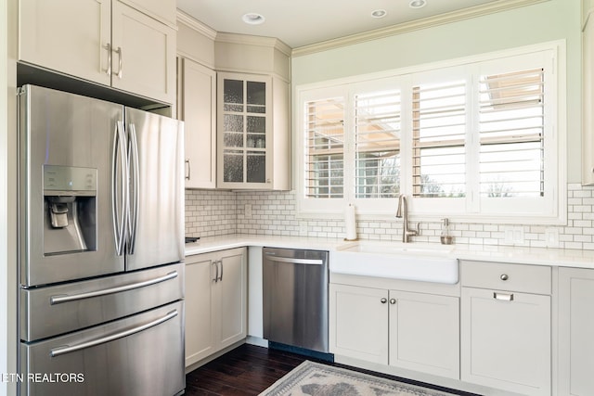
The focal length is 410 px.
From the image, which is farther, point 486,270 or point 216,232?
point 216,232

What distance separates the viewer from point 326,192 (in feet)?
12.2

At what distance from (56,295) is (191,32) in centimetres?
225

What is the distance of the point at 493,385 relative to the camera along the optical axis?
2488 mm

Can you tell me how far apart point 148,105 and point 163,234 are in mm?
837

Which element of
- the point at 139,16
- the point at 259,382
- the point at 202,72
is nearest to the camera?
the point at 139,16

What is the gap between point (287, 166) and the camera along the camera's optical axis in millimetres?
3818

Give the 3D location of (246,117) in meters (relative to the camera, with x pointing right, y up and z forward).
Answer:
(-0.44, 0.71, 3.58)

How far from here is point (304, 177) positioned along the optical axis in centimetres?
381

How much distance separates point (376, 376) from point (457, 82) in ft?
7.41

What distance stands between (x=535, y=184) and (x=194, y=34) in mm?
2802

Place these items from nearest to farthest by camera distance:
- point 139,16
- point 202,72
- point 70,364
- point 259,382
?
point 70,364 < point 139,16 < point 259,382 < point 202,72

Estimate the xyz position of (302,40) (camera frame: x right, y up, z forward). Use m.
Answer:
(0.05, 1.41, 3.65)

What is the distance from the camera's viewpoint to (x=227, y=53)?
11.5 feet

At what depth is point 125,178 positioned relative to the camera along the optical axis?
212cm

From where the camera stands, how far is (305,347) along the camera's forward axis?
123 inches

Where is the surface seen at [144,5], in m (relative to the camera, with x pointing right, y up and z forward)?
(-0.88, 1.11, 2.35)

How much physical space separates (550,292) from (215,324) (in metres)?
2.21

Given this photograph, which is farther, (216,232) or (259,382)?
(216,232)

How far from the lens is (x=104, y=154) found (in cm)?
203

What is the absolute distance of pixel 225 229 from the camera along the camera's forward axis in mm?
4020

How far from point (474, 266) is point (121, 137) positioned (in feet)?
7.17

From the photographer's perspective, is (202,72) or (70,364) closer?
(70,364)
